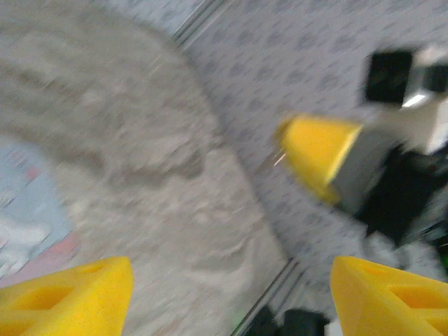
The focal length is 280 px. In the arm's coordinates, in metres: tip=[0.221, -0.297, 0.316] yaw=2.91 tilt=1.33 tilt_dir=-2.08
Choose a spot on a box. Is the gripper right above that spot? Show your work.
Box: at (24, 211)
Going straight down, the gripper lands: below the image
Error right in the image ≈ -0.042 m
Error up in the image ≈ 0.106 m
Image right, in the arm's axes = (cos(yaw), sin(yaw)) = (cos(2.91), sin(2.91)) = (-0.973, 0.230)
Image up, in the arm's axes = (-sin(yaw), cos(yaw)) = (-0.230, -0.973)
Move = error right × image right + error up × image up = -0.042 × (-0.973, 0.230) + 0.106 × (-0.230, -0.973) = (0.016, -0.113) m
Goal = tip + move = (0.221, -0.297) + (0.016, -0.113) = (0.237, -0.410) m
Length of the move = √(0.016² + (-0.113)²) = 0.114 m
Lined up (within 0.02 m)? 0.114 ≥ 0.02, so no
